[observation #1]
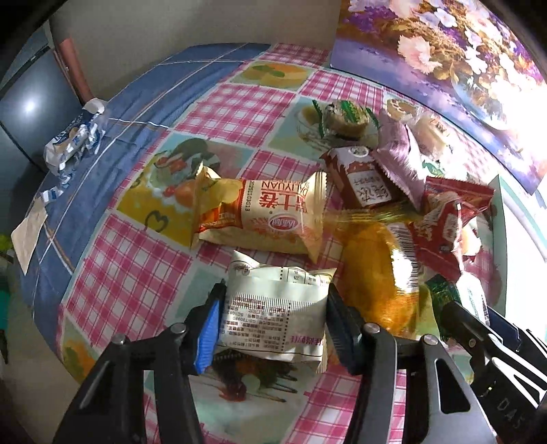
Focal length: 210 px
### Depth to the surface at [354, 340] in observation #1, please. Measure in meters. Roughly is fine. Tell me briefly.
0.07 metres or so.

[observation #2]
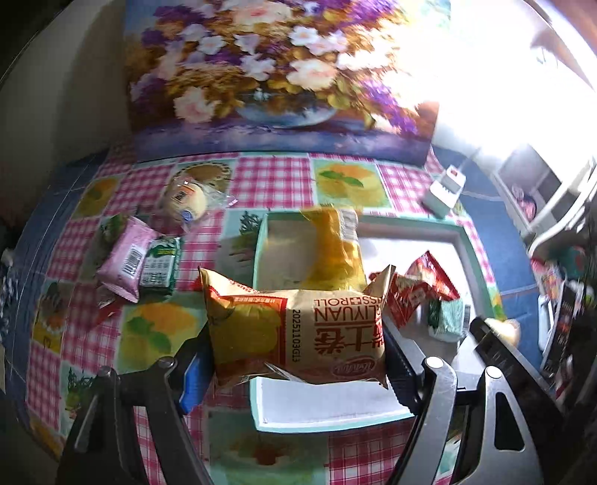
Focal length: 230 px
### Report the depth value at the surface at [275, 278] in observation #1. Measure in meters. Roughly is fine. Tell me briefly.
About 0.10 metres.

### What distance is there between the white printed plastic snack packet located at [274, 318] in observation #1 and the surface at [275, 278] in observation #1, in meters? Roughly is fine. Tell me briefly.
roughly 0.02 metres

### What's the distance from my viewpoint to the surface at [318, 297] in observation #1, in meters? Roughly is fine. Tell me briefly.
Approximately 0.10 metres.

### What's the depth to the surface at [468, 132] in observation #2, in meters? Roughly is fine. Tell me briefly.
That's 0.41 metres.

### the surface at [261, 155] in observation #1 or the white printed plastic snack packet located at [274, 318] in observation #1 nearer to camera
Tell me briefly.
It's the white printed plastic snack packet located at [274, 318] in observation #1.

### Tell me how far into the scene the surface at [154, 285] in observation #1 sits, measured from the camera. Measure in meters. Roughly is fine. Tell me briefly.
Maybe 0.15 metres.

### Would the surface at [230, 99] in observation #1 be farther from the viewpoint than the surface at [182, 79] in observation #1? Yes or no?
no

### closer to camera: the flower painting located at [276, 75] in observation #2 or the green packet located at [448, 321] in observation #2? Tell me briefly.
Pretty sure it's the green packet.

